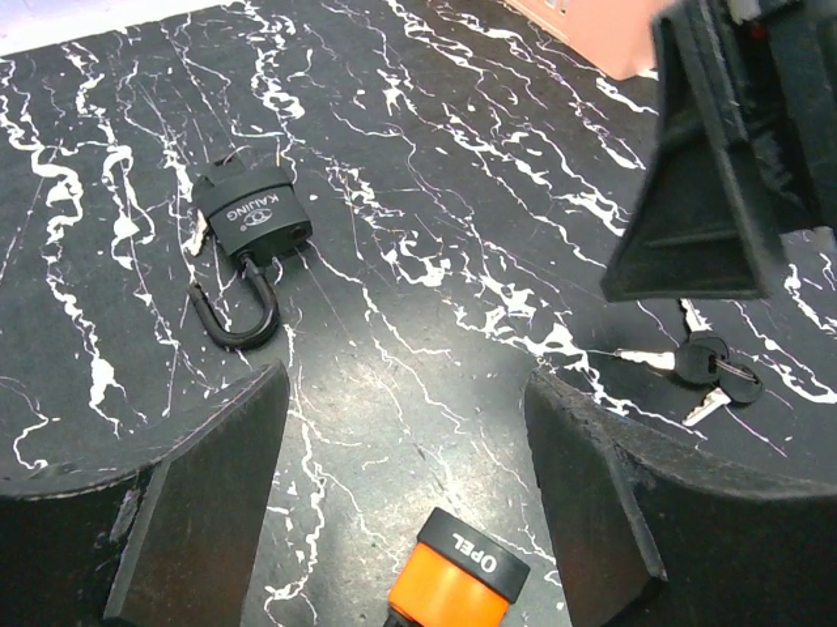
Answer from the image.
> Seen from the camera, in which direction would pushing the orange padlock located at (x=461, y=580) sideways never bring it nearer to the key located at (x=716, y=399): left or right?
Left.
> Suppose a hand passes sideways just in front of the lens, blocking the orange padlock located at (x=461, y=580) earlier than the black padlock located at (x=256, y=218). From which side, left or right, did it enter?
Right.
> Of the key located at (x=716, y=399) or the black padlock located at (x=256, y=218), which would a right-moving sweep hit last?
The key.
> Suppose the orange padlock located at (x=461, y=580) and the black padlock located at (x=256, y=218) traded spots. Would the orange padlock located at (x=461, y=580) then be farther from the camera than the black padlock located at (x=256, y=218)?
Yes.
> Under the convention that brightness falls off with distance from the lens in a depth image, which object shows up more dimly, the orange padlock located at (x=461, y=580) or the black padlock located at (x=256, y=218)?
The black padlock.
